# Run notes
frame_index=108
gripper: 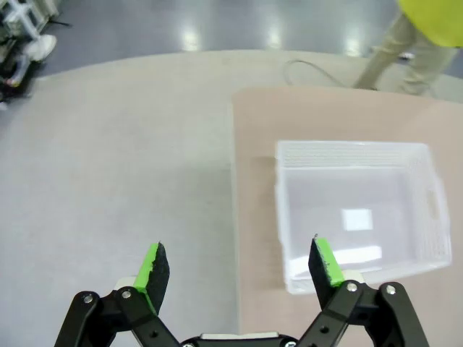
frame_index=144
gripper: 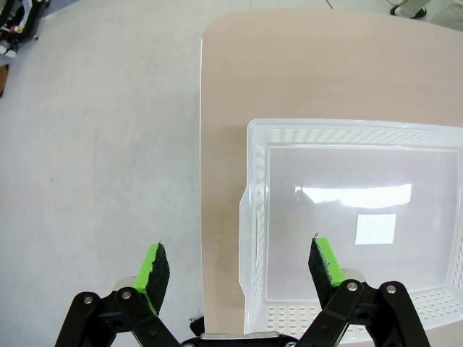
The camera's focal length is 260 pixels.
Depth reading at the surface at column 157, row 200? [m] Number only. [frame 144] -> 1.25
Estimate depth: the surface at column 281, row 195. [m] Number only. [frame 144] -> 0.29
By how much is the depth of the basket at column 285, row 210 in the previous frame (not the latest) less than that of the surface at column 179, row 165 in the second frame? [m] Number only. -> 0.86
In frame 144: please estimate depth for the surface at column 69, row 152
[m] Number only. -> 1.33
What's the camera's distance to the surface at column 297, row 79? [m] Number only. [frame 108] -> 1.61
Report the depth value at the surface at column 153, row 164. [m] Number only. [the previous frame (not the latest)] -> 1.40
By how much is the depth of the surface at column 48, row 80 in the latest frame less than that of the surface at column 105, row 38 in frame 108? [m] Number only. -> 0.41
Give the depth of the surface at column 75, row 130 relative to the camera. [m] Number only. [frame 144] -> 1.32
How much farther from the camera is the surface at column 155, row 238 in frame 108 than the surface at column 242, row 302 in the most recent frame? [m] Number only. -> 0.97
